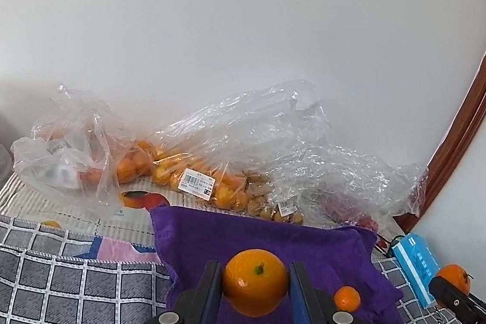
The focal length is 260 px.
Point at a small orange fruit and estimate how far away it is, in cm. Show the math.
Location: (255, 276)
Opposite edges: (227, 264), (281, 299)
Size in the image = √((281 − 227)² + (299 − 264)²) = 64 px
True size ≈ 2.6 cm
Distance = focal length × true size / size in the image = 260 × 2.6 / 64 = 10.6 cm
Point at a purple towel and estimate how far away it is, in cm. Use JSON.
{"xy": [188, 237], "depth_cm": 33.0}
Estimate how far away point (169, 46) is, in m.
0.361
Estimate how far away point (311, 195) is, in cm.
44.3
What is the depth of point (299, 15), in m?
0.366
